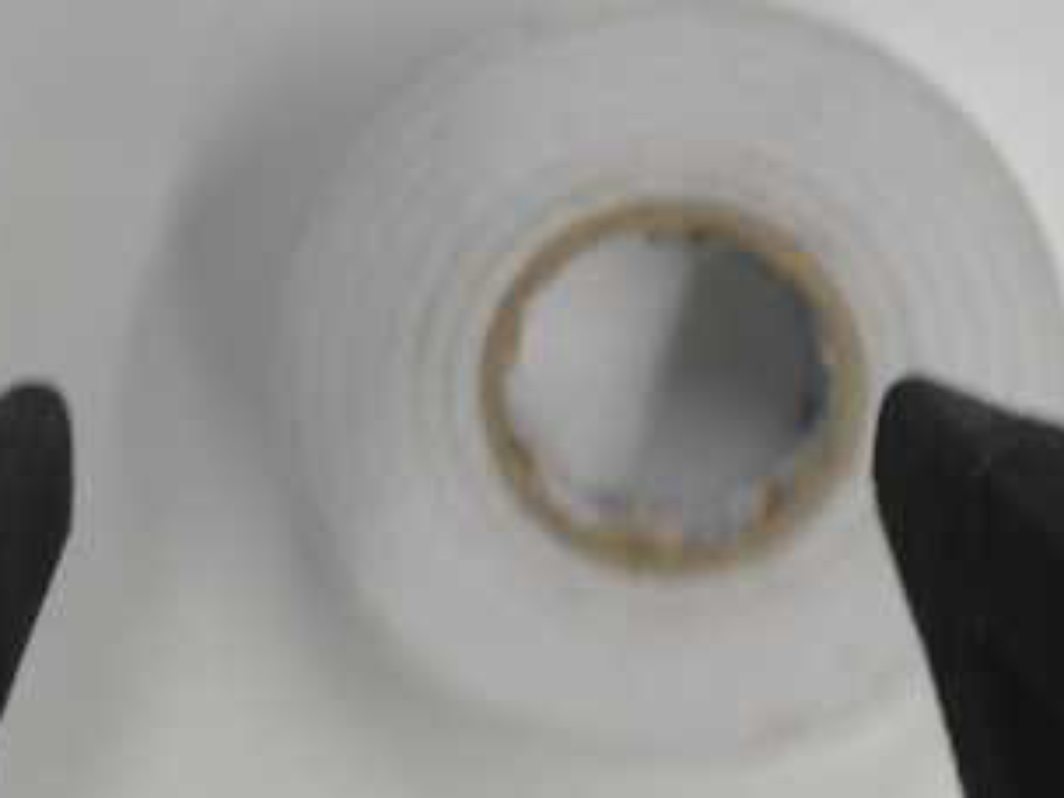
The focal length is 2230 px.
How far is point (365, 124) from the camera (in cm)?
21.2
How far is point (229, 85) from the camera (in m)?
0.232
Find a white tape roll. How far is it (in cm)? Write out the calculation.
Pixel: (624, 267)
Edges: (481, 703), (833, 33)
Size in pixels = sqrt((833 - 481)^2 + (703 - 33)^2) = 757 px
Actual size: about 7.2 cm
Depth = focal length * actual size / size in pixels = 2230 * 7.2 / 757 = 21.2 cm
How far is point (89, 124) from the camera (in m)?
0.233
